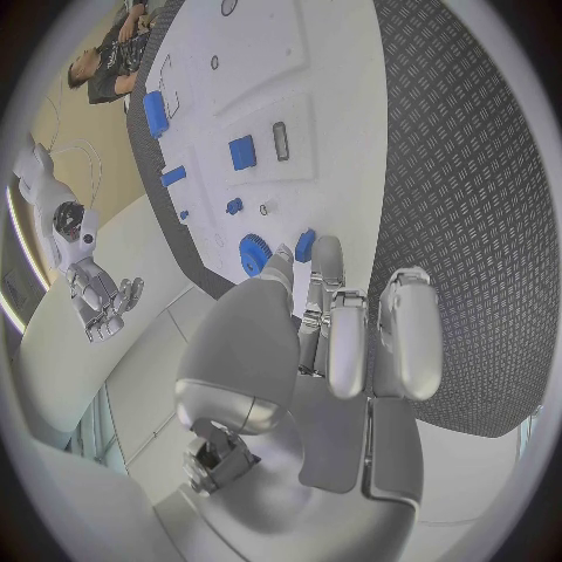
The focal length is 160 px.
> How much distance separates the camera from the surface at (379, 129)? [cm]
I'd say 7.1 centimetres.
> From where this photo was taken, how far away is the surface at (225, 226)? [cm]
Close to 22.2 centimetres.
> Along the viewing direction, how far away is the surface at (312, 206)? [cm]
Roughly 13.0 centimetres.
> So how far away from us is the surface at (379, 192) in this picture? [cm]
It's 9.3 centimetres away.
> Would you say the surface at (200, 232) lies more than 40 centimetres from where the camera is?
no
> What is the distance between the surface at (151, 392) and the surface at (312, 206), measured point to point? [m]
Looks like 1.502 metres.
